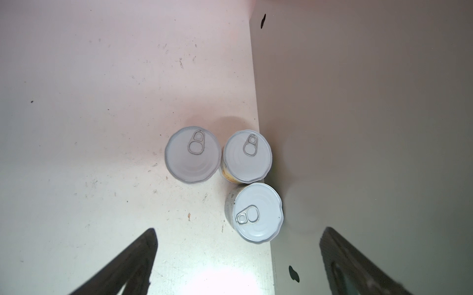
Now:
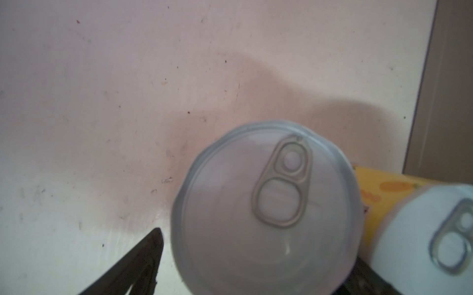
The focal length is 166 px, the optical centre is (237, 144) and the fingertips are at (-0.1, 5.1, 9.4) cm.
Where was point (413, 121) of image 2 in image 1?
[258, 119]
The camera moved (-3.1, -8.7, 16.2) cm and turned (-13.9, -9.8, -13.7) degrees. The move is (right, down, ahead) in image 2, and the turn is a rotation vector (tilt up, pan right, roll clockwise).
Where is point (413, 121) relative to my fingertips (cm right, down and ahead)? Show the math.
Same point in image 1: (258, 119)
Lens distortion: small
Corrected for the turn = (258, 119) rotated by (13.9, 9.8, 13.7) degrees = (301, 84)
Shift in x = 301 - 413 = -112 px
Pixels from centre = 301 - 237 = 64 px
Depth = (focal length · move right - pixels from centre · move ahead) / shift = (166 · (-3.1) - 64 · 16.2) / (-112) = (-514.6 - 1036.8) / (-112) = -1551.4 / (-112) = 13.9 cm
Right of the camera = (x - centre x) · depth / focal length = (413 - 237) · 13.9 / 166 = 14.7 cm
Down from the camera = (y - centre y) · depth / focal length = (121 - 144) · 13.9 / 166 = -1.9 cm
Offset = (right, down, depth) - fingertips = (14.7, -1.9, 13.9) - (-0.1, 5.1, 9.4) = (14.8, -7.0, 4.5) cm
If I closed now, would that point be between the fingertips? no
